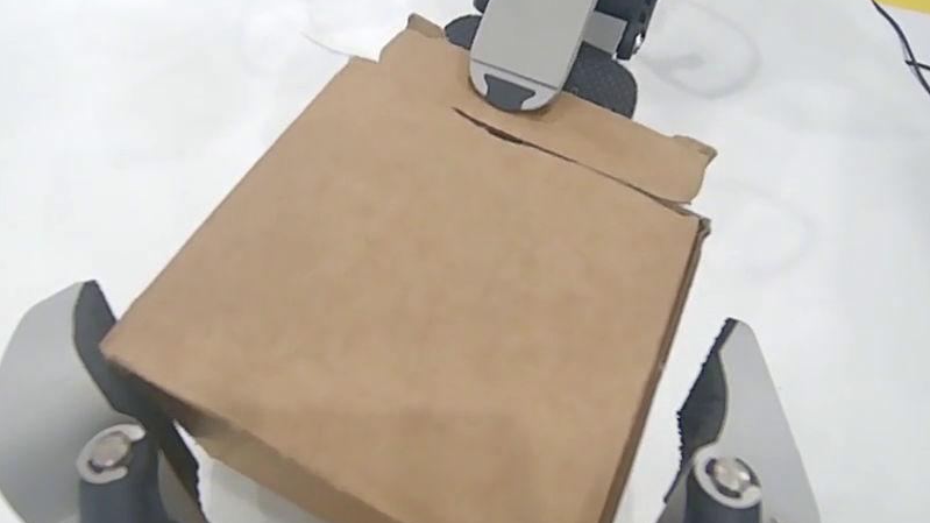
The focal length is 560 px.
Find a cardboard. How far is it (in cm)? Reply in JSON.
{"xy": [420, 324], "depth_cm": 9.7}
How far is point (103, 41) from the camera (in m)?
0.23
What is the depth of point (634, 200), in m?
0.11
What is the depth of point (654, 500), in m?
0.17
